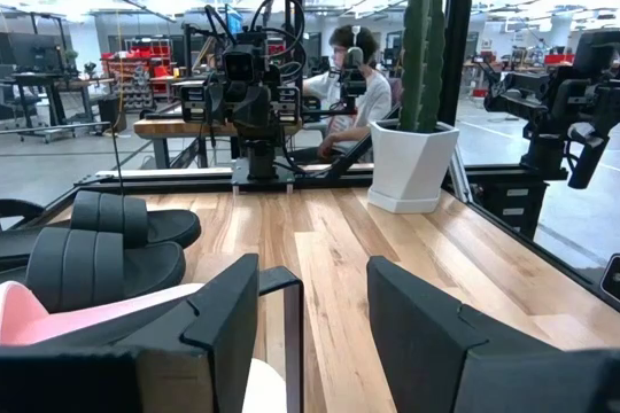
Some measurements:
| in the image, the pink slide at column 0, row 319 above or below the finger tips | Below. |
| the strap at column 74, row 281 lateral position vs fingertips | 0.176 m to the left. |
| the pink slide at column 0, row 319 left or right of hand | Left. |
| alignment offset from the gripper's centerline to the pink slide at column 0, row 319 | 0.177 m to the left / 0.079 m down. |
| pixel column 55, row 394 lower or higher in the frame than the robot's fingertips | Lower. |
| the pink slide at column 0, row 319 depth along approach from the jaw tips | 0.084 m. |
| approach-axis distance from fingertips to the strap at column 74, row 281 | 0.156 m. |
